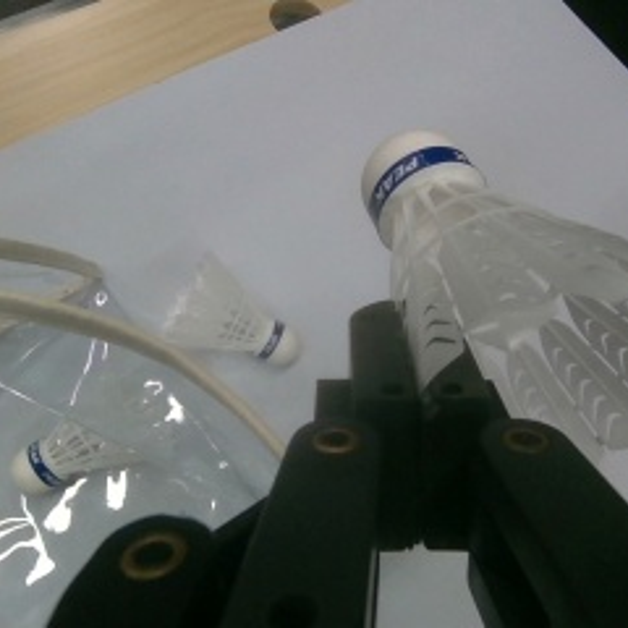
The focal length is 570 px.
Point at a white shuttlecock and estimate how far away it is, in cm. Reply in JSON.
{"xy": [66, 453], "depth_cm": 28.9}
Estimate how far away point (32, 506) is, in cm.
30.5
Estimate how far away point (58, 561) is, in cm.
30.0
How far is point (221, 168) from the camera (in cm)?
40.3
